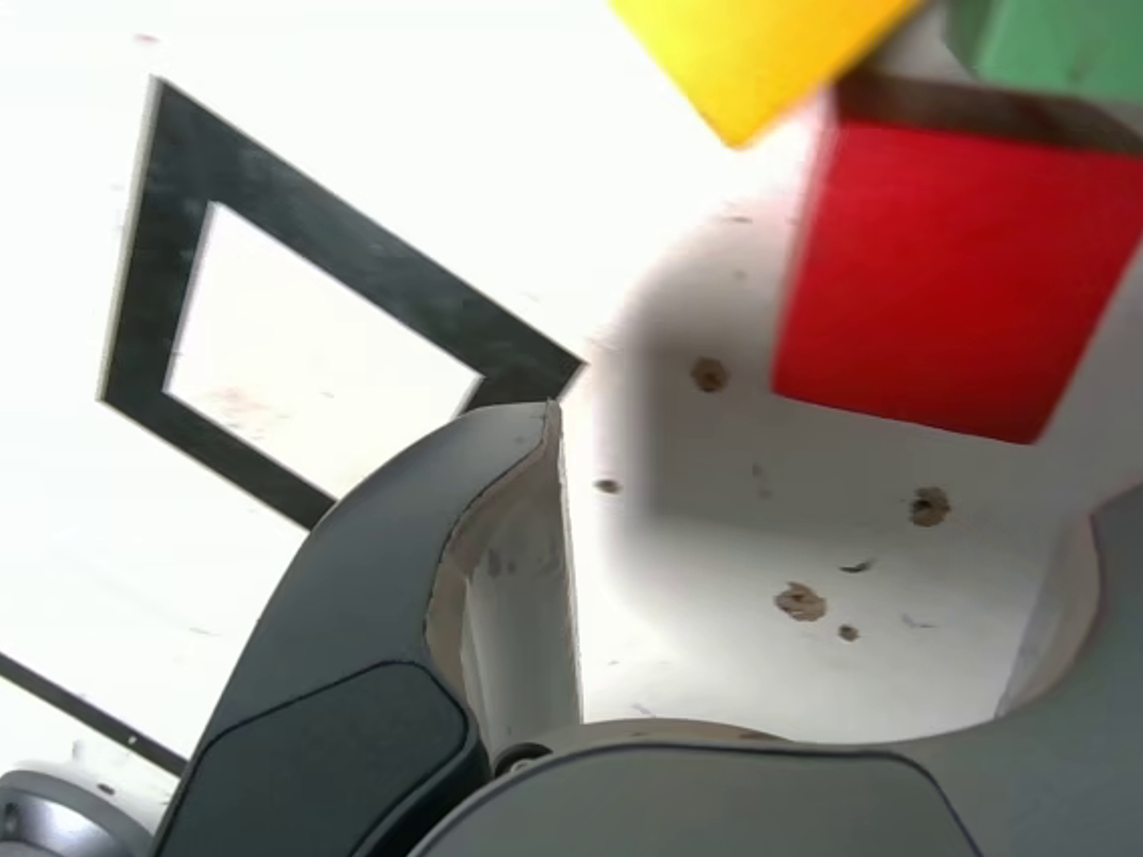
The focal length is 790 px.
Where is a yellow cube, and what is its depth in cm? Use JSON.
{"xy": [745, 59], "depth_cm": 9.5}
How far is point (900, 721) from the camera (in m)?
0.205
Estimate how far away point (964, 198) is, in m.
0.099
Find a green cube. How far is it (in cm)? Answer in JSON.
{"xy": [1085, 49], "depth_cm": 8.7}
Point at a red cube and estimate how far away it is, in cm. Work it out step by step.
Pixel: (983, 216)
Opposite edges: (807, 222), (1111, 289)
Size in pixels = √((1111 − 807)² + (289 − 222)²) = 311 px
Physical size ≈ 4.0 cm
Distance from the camera = focal length × physical size ÷ size in pixels = 790 × 4.0 ÷ 311 = 10.2 cm
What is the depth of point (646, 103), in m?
0.139
